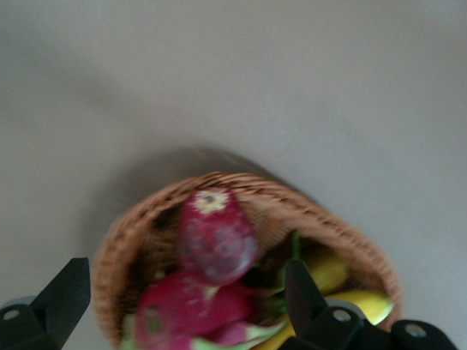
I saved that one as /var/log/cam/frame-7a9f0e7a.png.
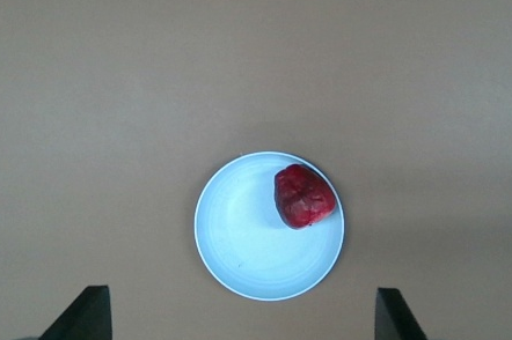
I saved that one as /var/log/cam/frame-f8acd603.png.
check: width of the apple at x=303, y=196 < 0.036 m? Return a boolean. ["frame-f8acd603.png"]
false
